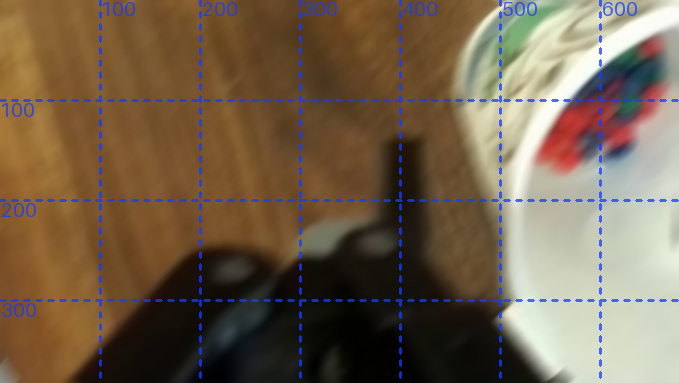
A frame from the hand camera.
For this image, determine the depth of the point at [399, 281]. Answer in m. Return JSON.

{"estimate_m": 0.117}

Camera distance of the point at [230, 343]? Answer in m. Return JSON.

{"estimate_m": 0.107}

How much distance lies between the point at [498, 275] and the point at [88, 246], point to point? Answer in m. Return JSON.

{"estimate_m": 0.131}

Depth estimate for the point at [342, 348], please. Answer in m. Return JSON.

{"estimate_m": 0.120}

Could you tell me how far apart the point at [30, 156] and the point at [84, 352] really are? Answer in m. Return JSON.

{"estimate_m": 0.067}

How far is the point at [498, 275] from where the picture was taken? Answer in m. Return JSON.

{"estimate_m": 0.307}

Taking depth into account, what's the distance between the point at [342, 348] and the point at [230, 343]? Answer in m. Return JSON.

{"estimate_m": 0.018}

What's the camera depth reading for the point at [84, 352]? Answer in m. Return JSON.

{"estimate_m": 0.303}

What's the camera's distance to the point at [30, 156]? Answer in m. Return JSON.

{"estimate_m": 0.279}

